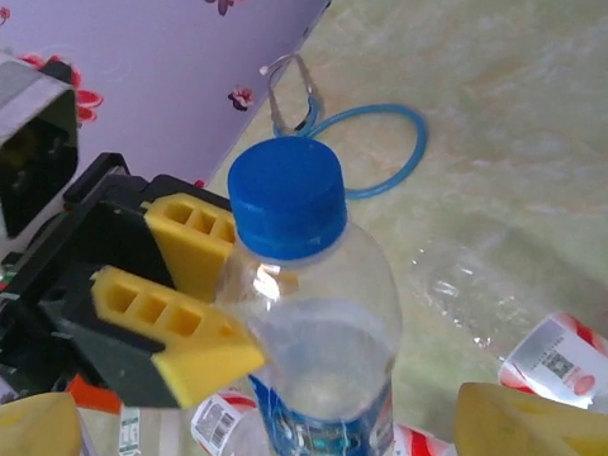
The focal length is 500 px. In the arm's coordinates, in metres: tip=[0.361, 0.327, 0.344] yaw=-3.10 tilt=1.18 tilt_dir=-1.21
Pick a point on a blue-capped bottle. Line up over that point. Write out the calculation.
Blue-capped bottle: pixel (305, 278)
Spot straight below the gripper: below the picture
Gap right in the picture ≈ -0.003 m
Gap up in the picture ≈ 0.039 m
Picture right, in the arm's axes = (cos(yaw), sin(yaw)) = (cos(-3.10), sin(-3.10)) = (-0.999, -0.042)
Picture up, in the arm's axes = (-sin(yaw), cos(yaw)) = (0.042, -0.999)
Move = gap right × picture right + gap up × picture up = -0.003 × (-0.999, -0.042) + 0.039 × (0.042, -0.999) = (0.005, -0.039) m
Target = tip + move = (0.361, 0.327) + (0.005, -0.039) = (0.366, 0.288) m
Length of the move = √(0.005² + (-0.039)²) = 0.039 m
Lined up before the move (within 0.02 m)? 0.039 ≥ 0.02, so no
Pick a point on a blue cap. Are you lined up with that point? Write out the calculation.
Blue cap: pixel (285, 180)
Spot straight below the gripper: below the picture
Gap right in the picture ≈ 0.007 m
Gap up in the picture ≈ 0.054 m
Picture right, in the arm's axes = (cos(yaw), sin(yaw)) = (cos(-3.10), sin(-3.10)) = (-0.999, -0.042)
Picture up, in the arm's axes = (-sin(yaw), cos(yaw)) = (0.042, -0.999)
Move = gap right × picture right + gap up × picture up = 0.007 × (-0.999, -0.042) + 0.054 × (0.042, -0.999) = (-0.005, -0.054) m
Target = tip + move = (0.361, 0.327) + (-0.005, -0.054) = (0.356, 0.273) m
Length of the move = √((-0.005)² + (-0.054)²) = 0.054 m
Lined up (within 0.02 m)? 0.054 ≥ 0.02, so no
